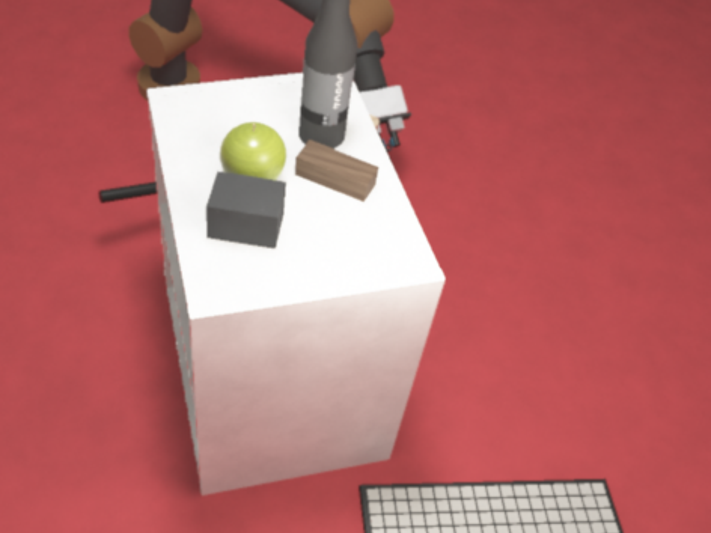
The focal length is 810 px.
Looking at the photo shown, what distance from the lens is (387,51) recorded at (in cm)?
187.1

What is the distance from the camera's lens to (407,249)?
0.92 meters

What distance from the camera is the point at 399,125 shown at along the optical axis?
4.725 feet

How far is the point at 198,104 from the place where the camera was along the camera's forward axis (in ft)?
3.41

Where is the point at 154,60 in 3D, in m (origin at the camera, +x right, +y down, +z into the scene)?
(-0.402, -0.412, 1.588)

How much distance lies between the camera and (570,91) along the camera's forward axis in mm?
1843

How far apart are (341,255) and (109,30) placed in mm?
1194

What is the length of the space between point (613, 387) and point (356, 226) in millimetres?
625

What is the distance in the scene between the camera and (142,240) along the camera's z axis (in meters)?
1.43

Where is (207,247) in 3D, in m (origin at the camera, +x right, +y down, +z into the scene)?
(-0.164, -0.021, 0.886)

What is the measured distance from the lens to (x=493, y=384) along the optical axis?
1319 mm

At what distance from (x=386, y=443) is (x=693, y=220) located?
81.7 cm

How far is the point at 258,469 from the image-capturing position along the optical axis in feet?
3.69

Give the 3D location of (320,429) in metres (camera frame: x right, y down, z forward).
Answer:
(-0.048, 0.216, 1.084)

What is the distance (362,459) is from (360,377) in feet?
0.76

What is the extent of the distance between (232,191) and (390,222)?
189 mm

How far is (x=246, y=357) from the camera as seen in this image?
0.91m
